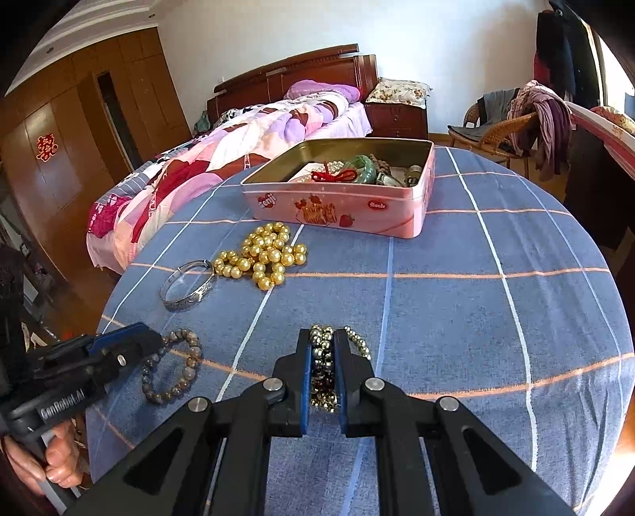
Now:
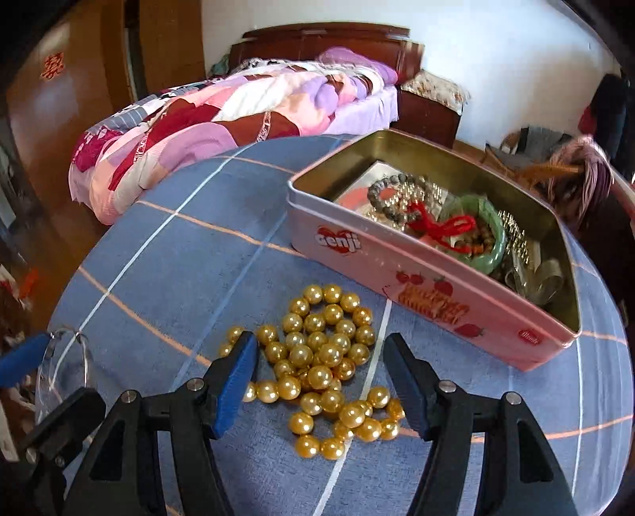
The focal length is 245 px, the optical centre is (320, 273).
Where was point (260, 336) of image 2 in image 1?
[233, 253]
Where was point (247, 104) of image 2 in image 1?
[230, 153]
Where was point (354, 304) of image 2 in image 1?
[279, 226]
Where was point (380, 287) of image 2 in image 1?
[294, 218]
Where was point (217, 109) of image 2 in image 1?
[207, 162]
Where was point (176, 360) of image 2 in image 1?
[191, 278]
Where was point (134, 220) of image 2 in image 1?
[164, 232]
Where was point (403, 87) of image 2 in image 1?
[367, 100]
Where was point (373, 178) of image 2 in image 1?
[305, 172]
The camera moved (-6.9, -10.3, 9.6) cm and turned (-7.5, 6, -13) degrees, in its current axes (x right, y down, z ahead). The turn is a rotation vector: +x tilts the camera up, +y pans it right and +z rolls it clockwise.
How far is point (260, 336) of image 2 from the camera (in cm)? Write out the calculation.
Match in image 1: (233, 253)
Lens distortion: small
Without the rotation = (233, 253) rotated by (7.5, -6, 13) degrees = (212, 195)
Shift in y = 195 - 336 = -141 px
Pixels from centre = 195 - 273 = -78 px
Depth = (focal length · move down - pixels from centre · move ahead) / shift = (245 · (-10.3) - (-78) · 9.6) / (-141) = (-2523.5 - (-748.8)) / (-141) = -1774.7 / (-141) = 12.6 cm
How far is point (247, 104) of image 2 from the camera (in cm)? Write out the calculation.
Match in image 1: (230, 153)
Lens distortion: too large to triangulate
Depth ≈ 59.7 cm
